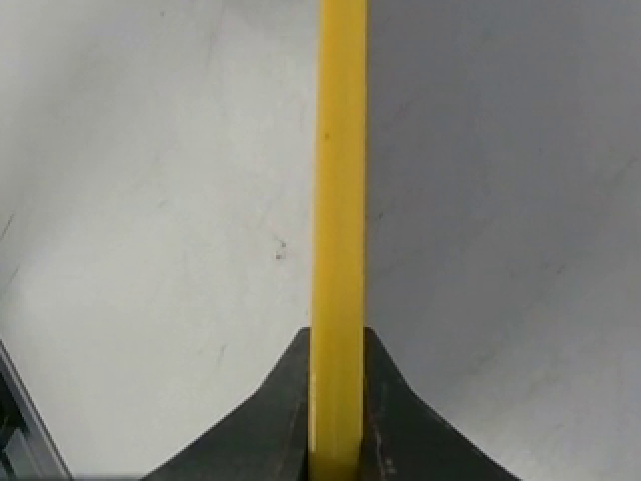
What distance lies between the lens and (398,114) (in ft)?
1.225

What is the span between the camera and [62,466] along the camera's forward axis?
0.488m

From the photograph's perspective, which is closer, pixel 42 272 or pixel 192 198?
pixel 192 198

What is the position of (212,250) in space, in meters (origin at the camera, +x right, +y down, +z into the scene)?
(-0.060, 0.006, 0.440)

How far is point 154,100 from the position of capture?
50.6 centimetres

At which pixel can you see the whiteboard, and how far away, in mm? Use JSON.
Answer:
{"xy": [540, 84], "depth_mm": 328}

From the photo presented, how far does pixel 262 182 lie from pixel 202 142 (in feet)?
0.204

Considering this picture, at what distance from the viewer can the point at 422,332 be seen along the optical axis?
0.340 m

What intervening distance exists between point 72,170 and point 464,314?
0.337 meters

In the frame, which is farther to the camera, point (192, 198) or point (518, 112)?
point (192, 198)

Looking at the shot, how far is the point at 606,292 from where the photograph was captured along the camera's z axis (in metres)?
0.291

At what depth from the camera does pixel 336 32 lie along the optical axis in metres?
0.098

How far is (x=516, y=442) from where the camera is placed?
301 mm

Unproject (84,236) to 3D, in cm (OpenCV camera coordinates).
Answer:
(-15.8, -0.3, 52.8)

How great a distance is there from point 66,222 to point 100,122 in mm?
73

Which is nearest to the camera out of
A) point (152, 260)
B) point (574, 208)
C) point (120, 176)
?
point (574, 208)

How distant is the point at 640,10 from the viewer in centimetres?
30.5

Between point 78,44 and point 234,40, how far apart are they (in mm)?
178
